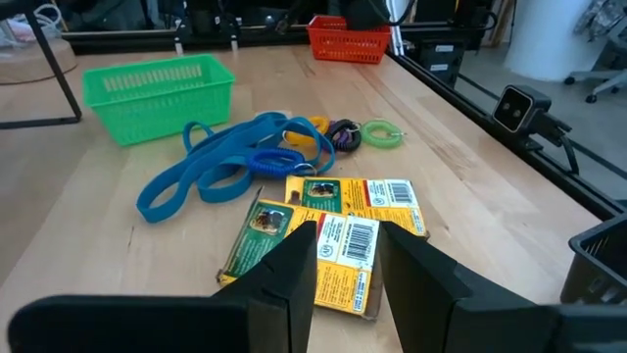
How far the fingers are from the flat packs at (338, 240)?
It measures 113 millimetres.
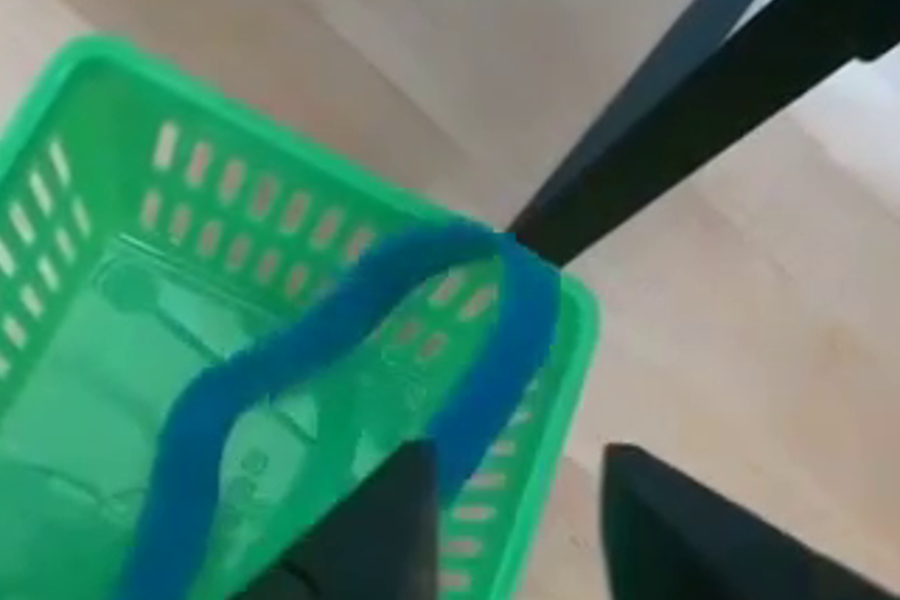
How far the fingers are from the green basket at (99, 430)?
It measures 122 millimetres.
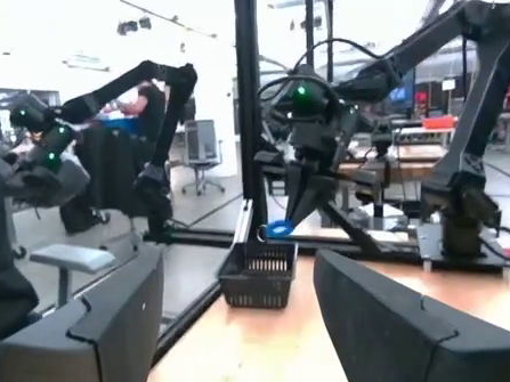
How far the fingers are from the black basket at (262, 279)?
It measures 414 millimetres.
